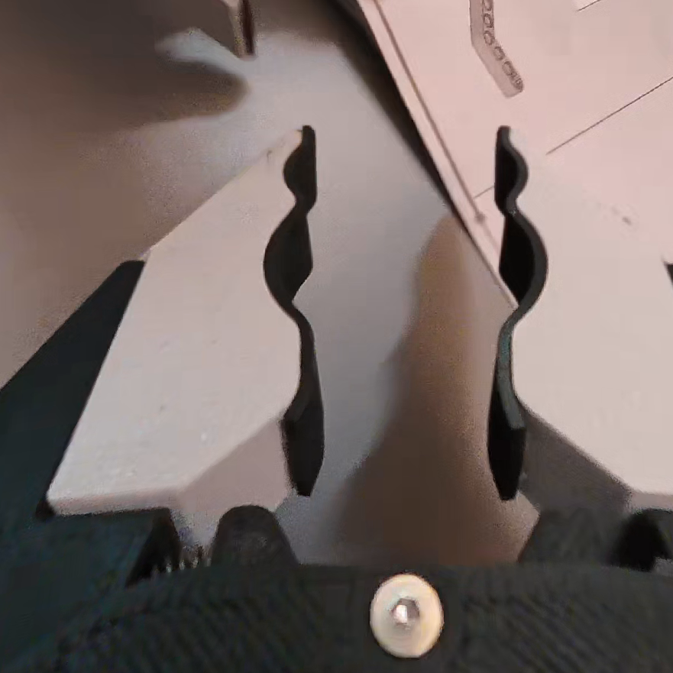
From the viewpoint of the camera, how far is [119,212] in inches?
6.44

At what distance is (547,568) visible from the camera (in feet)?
0.19

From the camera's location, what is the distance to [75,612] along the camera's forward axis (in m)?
0.06

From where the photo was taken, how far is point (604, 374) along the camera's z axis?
0.07 m

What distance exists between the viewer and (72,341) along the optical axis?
0.09 m

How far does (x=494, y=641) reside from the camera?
0.179 ft

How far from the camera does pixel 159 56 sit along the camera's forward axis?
0.17 meters

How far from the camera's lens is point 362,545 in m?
0.17
